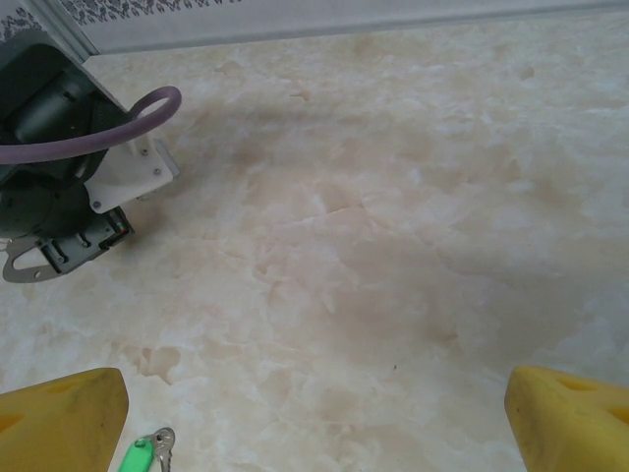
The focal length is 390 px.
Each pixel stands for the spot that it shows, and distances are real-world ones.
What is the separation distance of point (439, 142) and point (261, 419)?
0.263m

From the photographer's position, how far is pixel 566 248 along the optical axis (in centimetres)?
25.3

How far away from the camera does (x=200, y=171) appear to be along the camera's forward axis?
0.421 meters

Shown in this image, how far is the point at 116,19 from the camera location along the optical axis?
66.4cm

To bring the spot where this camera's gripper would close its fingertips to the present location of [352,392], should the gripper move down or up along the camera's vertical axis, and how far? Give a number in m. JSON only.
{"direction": "down", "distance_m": 0.063}

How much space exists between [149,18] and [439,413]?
2.326 feet

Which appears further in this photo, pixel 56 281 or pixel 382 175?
pixel 56 281

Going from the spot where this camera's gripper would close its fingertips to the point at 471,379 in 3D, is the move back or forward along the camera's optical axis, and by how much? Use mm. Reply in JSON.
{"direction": "forward", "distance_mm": 137}

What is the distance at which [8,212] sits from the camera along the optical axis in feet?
0.763

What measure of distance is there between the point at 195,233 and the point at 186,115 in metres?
0.201

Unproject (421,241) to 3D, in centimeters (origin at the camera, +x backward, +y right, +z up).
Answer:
(-29.0, 8.0, -0.1)

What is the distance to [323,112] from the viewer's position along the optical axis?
408 millimetres

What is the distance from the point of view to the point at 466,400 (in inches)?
8.86

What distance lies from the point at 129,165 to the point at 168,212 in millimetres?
90

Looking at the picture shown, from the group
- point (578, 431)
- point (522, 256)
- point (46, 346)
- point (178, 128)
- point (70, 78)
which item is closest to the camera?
point (578, 431)

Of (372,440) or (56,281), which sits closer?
(372,440)

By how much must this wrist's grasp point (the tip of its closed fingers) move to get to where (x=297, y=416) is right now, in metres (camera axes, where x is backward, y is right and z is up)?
(-0.157, -0.012, -0.079)

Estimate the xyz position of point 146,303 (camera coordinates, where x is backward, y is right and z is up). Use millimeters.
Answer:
(-344, -150, -56)

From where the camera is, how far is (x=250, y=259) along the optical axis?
333mm

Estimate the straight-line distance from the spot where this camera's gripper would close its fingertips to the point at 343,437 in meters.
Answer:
0.166

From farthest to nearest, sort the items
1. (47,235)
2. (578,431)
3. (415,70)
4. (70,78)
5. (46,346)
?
(415,70)
(46,346)
(47,235)
(70,78)
(578,431)

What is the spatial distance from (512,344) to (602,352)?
4.6cm

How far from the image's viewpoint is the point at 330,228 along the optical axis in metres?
0.324

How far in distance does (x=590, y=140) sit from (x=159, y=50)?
617mm

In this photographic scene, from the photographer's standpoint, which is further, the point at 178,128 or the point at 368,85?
the point at 178,128

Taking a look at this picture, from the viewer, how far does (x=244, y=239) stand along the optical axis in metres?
0.347

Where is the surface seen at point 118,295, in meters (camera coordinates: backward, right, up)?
(-0.359, -0.184, -0.052)
